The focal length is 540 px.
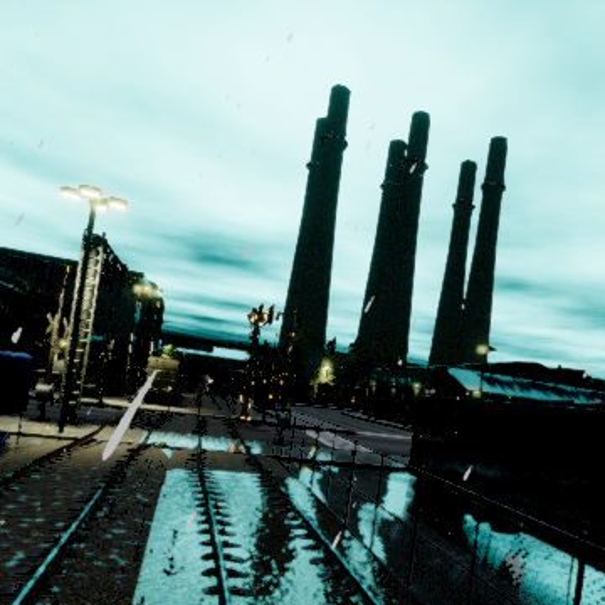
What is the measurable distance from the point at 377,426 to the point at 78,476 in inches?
2098

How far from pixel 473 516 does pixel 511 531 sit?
1863 millimetres

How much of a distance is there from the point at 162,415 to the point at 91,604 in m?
33.0

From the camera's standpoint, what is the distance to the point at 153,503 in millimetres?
12999

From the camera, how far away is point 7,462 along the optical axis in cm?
1600

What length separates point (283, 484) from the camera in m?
16.6

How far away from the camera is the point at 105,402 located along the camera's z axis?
42.7m

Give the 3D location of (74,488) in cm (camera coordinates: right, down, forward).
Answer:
(-546, 464, 1336)

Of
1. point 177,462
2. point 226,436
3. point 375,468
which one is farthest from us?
point 226,436

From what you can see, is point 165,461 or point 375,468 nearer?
point 165,461

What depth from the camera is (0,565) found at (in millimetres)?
7982

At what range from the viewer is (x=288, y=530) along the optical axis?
11.3 metres

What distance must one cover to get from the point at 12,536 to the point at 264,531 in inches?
177

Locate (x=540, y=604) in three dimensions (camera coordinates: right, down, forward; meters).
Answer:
(4.64, 5.94, 9.24)

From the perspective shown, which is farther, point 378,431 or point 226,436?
point 378,431

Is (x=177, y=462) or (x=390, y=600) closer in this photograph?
(x=390, y=600)

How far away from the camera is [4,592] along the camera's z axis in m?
6.98

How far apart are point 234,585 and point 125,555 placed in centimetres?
244

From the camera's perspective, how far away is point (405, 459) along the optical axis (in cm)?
2815

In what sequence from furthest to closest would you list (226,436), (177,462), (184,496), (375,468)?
(226,436)
(375,468)
(177,462)
(184,496)

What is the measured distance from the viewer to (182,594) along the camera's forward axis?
24.5ft

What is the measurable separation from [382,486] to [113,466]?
10397mm

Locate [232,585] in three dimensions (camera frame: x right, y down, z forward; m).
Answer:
(-1.07, 4.37, 7.86)
